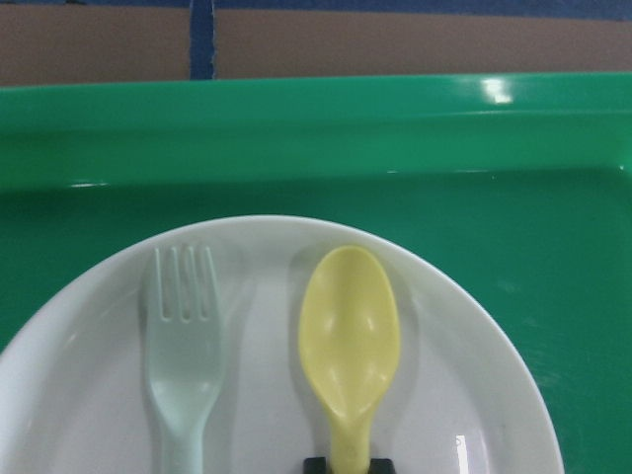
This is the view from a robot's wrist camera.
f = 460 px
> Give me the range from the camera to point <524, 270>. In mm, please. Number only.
174
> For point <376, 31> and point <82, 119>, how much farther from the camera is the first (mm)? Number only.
44
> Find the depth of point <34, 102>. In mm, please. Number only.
135
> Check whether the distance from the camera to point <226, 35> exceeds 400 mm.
no
